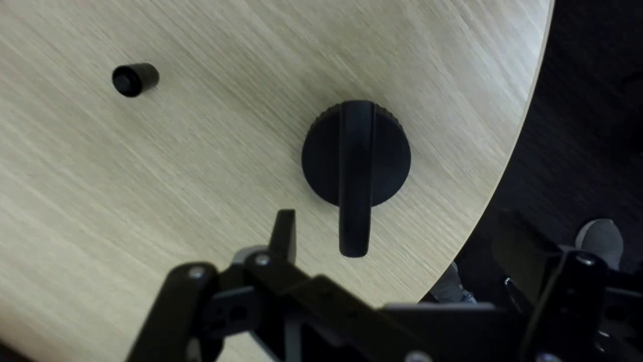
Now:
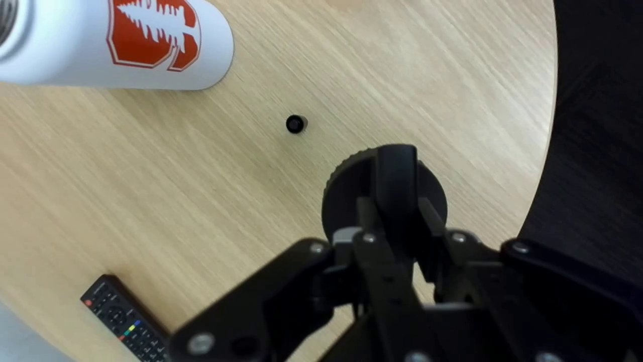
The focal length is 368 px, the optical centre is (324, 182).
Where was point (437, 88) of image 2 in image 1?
[364, 23]
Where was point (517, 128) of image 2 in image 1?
[482, 94]
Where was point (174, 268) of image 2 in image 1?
[1, 277]
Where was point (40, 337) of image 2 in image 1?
out of view
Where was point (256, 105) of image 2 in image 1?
[67, 42]
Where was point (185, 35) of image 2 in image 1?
out of view
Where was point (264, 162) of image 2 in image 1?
[100, 136]
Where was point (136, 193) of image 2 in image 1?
out of view
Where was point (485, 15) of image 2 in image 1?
out of view
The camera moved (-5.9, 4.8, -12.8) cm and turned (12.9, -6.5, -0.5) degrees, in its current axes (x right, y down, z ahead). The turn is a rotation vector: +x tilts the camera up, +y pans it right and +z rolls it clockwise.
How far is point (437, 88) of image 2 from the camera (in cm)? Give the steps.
Same point in image 1: (364, 23)
Lens distortion: small
With the camera's turn undone = (364, 23) rotated by (-12.9, 6.5, 0.5) degrees = (404, 113)
Shift in x = 404 - 437 = -33 px
Pixels from centre = 404 - 324 = 80 px
Depth = (focal length × move right - pixels from centre × move ahead) / shift = (368 × (-5.9) - 80 × (-12.8)) / (-33) = (-2171.2 - (-1024)) / (-33) = -1147.2 / (-33) = 34.8 cm
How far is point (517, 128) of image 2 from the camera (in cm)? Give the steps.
Same point in image 1: (482, 94)
Lens distortion: small
With the camera's turn undone = (482, 94) rotated by (-12.9, 6.5, 0.5) degrees = (529, 178)
Shift in y = 178 - 128 = 50 px
Pixels from centre = 178 - 182 = -4 px
Depth = (focal length × move down - pixels from centre × move ahead) / shift = (368 × 4.8 - (-4) × (-12.8)) / 50 = (1766.4 - 51.2) / 50 = 1715.2 / 50 = 34.3 cm
